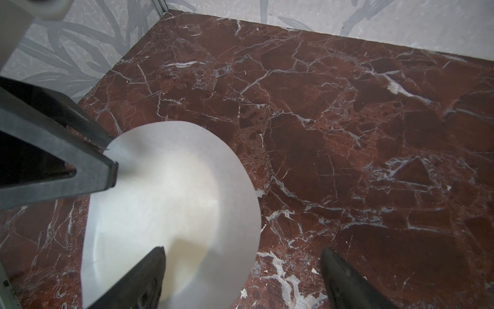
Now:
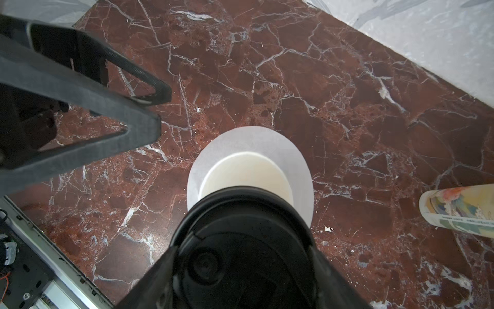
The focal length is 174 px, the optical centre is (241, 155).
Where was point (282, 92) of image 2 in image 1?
[270, 111]
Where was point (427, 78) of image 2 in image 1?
[449, 61]
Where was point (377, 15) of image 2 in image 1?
[362, 17]
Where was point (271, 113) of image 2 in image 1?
[260, 135]
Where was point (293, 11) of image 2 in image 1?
[273, 38]
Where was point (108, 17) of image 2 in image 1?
[112, 82]
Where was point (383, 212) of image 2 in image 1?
[443, 244]
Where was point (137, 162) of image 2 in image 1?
hidden
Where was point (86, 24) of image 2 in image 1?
[95, 92]
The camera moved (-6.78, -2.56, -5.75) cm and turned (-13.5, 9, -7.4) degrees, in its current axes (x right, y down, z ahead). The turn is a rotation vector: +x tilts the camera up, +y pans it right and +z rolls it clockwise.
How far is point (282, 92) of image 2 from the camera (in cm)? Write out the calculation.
Same point in image 1: (270, 111)
Lens distortion: small
Without the rotation = (270, 111) rotated by (13.5, -9, 7.4) degrees = (252, 68)
Shift in x = 252 - 282 = -30 px
Pixels from centre = 252 - 241 = 11 px
Depth = (focal length · move right - pixels from centre · move ahead) / shift = (174 · (-6.78) - 11 · (-5.75)) / (-30) = (-1179.72 - (-63.25)) / (-30) = -1116.47 / (-30) = 37.2 cm
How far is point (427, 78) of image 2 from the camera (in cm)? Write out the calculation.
Same point in image 1: (449, 61)
Lens distortion: small, but non-square pixels can throw off triangulation
Estimated depth ≈ 37.6 cm
